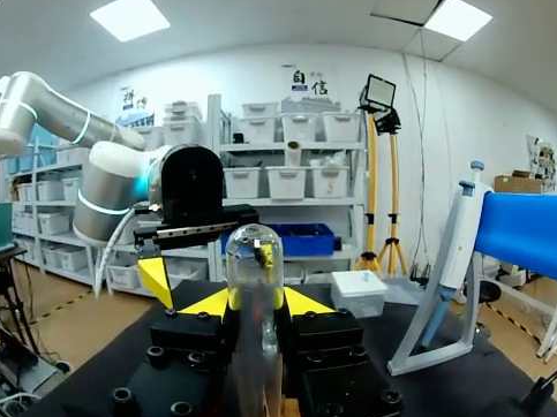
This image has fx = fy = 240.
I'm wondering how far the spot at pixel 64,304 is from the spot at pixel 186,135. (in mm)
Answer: Straight line: 2018 millimeters.
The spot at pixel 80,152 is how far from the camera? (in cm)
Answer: Roughly 184.2 centimeters.
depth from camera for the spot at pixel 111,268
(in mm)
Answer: Maybe 1883 millimeters.
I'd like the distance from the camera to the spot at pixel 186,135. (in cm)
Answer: Close to 187.6 centimeters.
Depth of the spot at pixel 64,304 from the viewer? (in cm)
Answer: Maybe 148.5 centimeters.
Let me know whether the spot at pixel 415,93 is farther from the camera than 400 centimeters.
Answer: no
